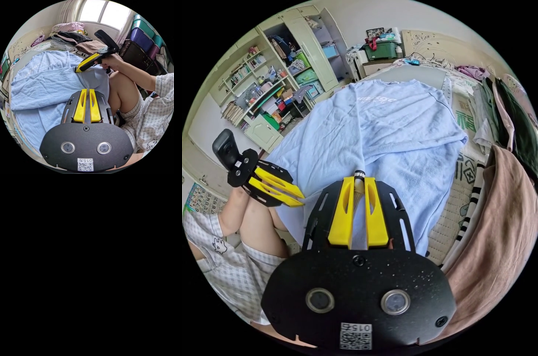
which one is more distant the spot at pixel (62, 75) or the spot at pixel (99, 60)
Tell me briefly.
=> The spot at pixel (62, 75) is the farther one.
Give me the depth of the spot at pixel (58, 55). (in centimeters) Tell me briefly.
=> 30.4 cm, roughly.
What is the distance between the spot at pixel (65, 84) and the spot at pixel (99, 60), measured point to point, in centimeters? Tell me briefly.
=> About 15.4 cm, straight-line.
Estimate depth: the spot at pixel (51, 72). (in centimeters) Tell me briefly.
=> It's roughly 20.5 cm from the lens.
Give an estimate of the distance between the spot at pixel (66, 76) and the spot at pixel (58, 55). (in centimeters) Tell me briefly.
=> 27.0 cm or so.
In this image, is the spot at pixel (72, 89) over 9 cm away from the camera? Reply YES or NO.
=> YES
Does the spot at pixel (65, 84) lie beyond 10 cm of the camera? Reply YES or NO.
=> YES
For this image, determine the depth of the spot at pixel (66, 76). (in centimeters) Tell me briefly.
=> Approximately 20.1 cm.
